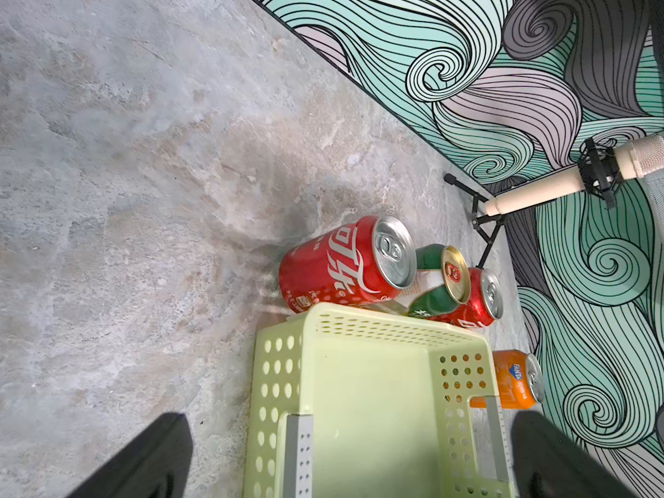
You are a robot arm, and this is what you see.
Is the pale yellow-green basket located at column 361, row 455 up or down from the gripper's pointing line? Go down.
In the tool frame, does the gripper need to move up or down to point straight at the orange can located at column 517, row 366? Shift down.
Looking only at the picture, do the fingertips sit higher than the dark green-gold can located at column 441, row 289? No.
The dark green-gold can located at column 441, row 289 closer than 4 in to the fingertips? No.
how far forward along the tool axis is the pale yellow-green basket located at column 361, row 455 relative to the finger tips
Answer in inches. Looks like 5 in.
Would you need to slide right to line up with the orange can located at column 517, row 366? Yes.
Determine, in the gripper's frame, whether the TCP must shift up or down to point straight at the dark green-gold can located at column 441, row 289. Move the gripper down.
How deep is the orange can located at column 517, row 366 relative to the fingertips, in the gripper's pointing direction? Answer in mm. Approximately 231 mm.
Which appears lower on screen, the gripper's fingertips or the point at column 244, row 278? In the image, the gripper's fingertips appear lower than the point at column 244, row 278.
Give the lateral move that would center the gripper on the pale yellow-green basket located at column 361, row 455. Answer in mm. Something like 11 mm right.
